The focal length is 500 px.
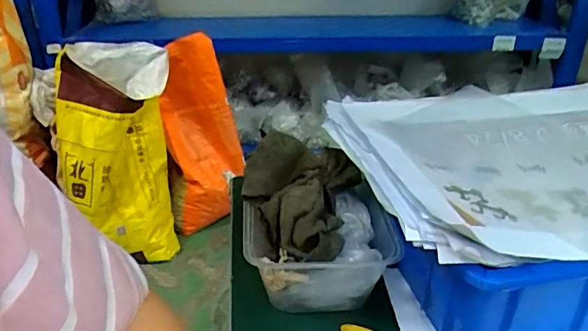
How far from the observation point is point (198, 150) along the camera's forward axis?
75.54 inches

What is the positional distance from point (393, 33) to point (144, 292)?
2174mm

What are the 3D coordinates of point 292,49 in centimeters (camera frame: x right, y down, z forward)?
(-0.9, -57.2, 245.3)

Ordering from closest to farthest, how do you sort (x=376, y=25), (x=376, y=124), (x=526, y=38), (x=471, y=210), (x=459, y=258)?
(x=459, y=258) < (x=471, y=210) < (x=376, y=124) < (x=526, y=38) < (x=376, y=25)

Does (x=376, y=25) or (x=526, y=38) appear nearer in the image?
(x=526, y=38)

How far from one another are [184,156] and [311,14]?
109.4 cm

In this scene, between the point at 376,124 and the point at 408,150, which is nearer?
the point at 408,150

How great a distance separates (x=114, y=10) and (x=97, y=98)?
0.99 metres

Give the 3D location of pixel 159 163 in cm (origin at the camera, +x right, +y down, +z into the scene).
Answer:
(-47.5, -0.6, 175.4)

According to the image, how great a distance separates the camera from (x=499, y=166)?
0.36 meters

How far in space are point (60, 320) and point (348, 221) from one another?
0.23 metres

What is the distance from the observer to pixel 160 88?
184.6cm

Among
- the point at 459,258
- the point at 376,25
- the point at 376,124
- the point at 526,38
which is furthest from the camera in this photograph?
the point at 376,25

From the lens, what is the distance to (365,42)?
7.944 feet

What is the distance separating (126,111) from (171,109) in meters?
0.41

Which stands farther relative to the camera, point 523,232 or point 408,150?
point 408,150

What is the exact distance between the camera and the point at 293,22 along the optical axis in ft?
8.44

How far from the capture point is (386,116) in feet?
1.37

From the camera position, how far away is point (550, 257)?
278 millimetres

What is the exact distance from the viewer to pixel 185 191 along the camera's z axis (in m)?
1.80

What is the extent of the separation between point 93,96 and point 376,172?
1354 millimetres

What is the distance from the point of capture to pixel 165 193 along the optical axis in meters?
1.78

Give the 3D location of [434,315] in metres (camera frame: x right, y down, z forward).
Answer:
(0.102, 0.109, 0.360)
